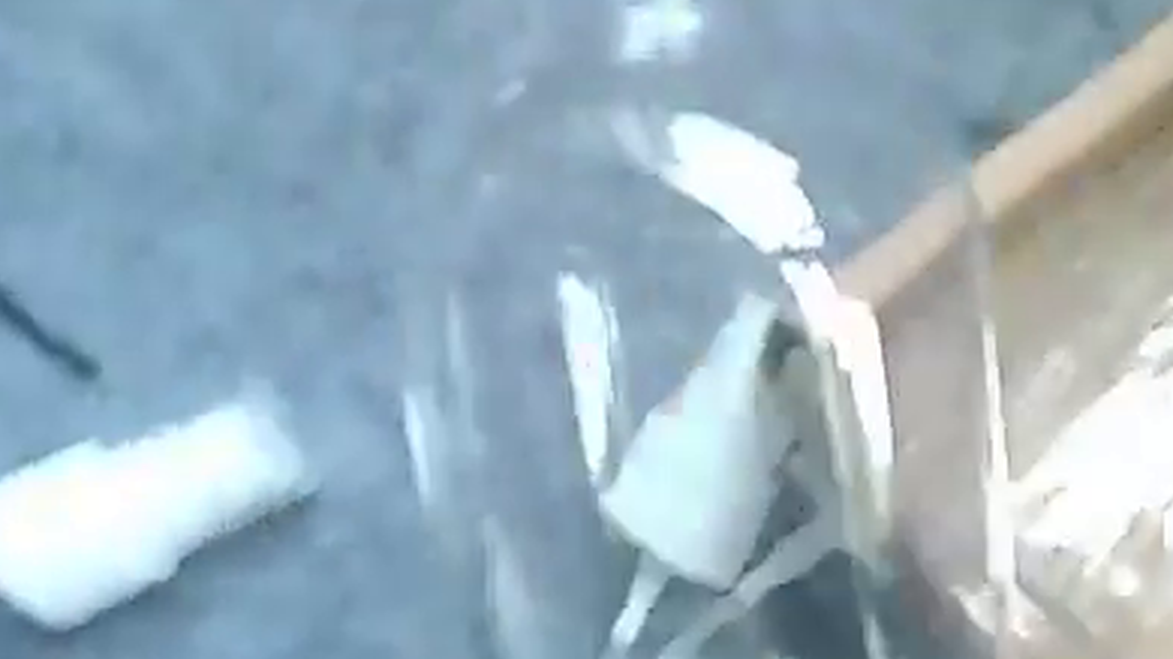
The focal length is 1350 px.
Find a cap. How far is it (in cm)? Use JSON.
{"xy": [82, 528], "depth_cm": 18.7}
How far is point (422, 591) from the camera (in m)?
0.204
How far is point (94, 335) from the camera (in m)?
0.208
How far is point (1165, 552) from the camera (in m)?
0.199
